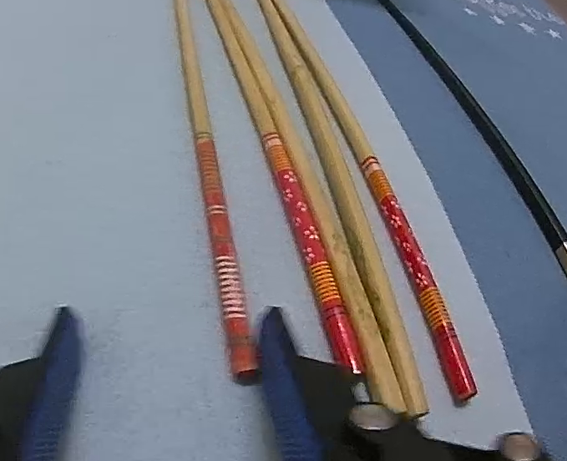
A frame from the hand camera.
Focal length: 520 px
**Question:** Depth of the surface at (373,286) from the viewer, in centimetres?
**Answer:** 14.7

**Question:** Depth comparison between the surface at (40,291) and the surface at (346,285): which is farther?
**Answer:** surface at (346,285)

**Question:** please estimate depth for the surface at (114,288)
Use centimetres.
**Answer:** 13.1

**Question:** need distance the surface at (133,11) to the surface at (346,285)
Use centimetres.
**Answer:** 16.3

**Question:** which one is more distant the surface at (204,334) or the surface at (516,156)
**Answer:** surface at (516,156)

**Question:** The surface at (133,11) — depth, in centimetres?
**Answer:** 21.6

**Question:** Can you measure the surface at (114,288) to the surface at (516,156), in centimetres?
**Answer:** 17.8

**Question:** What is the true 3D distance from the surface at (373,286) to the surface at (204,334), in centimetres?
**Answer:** 5.1

